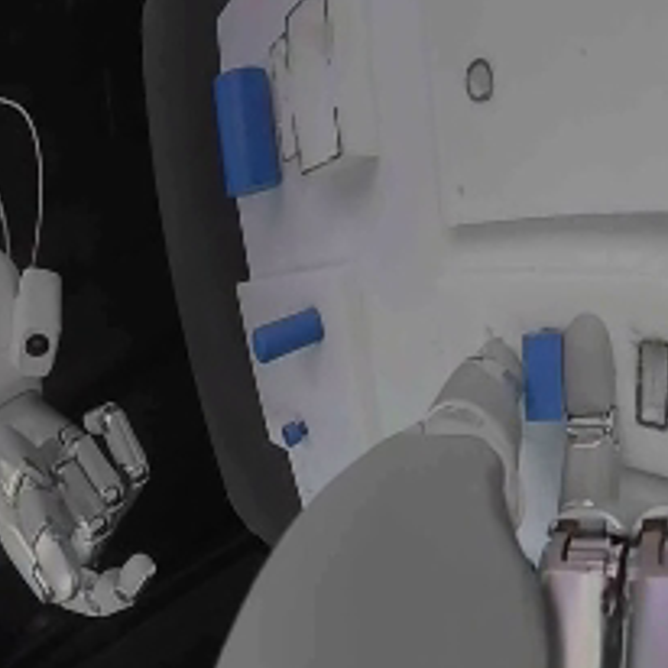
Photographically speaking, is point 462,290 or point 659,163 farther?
point 462,290

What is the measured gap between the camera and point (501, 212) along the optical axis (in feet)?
0.457

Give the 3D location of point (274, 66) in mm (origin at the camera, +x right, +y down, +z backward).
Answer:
(-40, -117, -240)

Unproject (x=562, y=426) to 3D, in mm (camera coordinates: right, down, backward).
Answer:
(78, 24, -135)

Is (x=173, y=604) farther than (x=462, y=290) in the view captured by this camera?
Yes

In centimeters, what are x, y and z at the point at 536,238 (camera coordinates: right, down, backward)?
(6.6, -2.8, -13.7)

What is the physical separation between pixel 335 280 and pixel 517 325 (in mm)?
104

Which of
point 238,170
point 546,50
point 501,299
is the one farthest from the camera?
point 238,170

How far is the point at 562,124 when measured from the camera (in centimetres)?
11.7

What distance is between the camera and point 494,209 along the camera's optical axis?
141mm

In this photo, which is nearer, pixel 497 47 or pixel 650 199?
pixel 650 199

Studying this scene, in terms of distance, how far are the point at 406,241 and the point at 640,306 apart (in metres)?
0.104

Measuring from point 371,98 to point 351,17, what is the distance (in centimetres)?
3.2

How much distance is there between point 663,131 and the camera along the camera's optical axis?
0.304ft

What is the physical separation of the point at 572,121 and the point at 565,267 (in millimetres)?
38

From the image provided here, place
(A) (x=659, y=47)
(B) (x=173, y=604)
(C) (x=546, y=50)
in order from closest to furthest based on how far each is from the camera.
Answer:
(A) (x=659, y=47)
(C) (x=546, y=50)
(B) (x=173, y=604)

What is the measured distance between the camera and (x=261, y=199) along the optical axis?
11.62 inches

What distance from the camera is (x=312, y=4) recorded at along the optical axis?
0.191 meters

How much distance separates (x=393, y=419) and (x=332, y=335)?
0.047 metres

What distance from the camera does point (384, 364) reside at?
0.215 m

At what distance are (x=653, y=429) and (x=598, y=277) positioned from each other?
1.64 inches

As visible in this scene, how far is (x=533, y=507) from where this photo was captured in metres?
0.152

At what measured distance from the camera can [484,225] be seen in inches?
6.04
